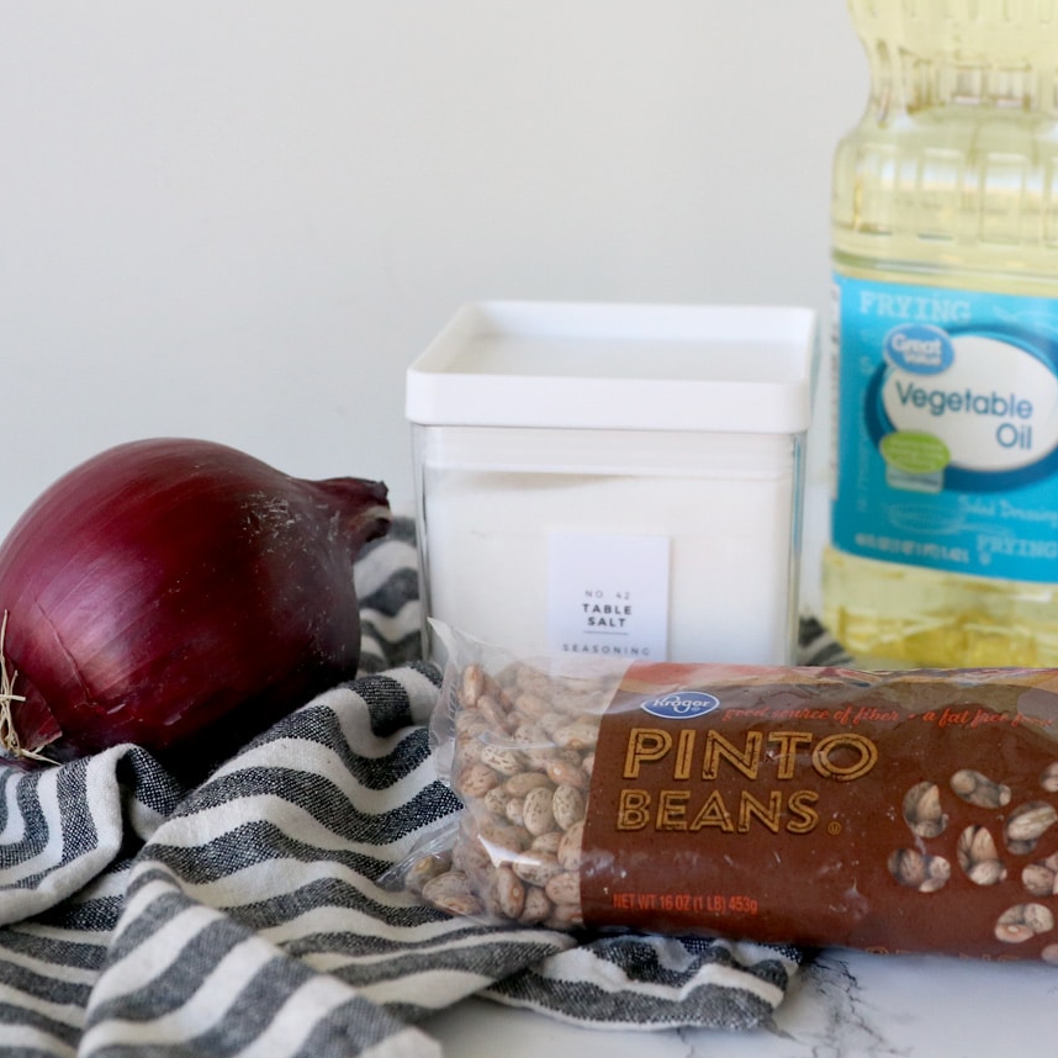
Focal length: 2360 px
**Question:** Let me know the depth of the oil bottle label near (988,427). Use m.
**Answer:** About 0.671 m

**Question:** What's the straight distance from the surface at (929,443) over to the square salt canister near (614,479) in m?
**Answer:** About 0.108 m

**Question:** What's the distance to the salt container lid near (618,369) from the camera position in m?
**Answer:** About 0.635 m

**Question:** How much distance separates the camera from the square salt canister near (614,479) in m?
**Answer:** About 0.619 m

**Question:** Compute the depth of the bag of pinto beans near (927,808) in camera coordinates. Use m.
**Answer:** About 0.529 m

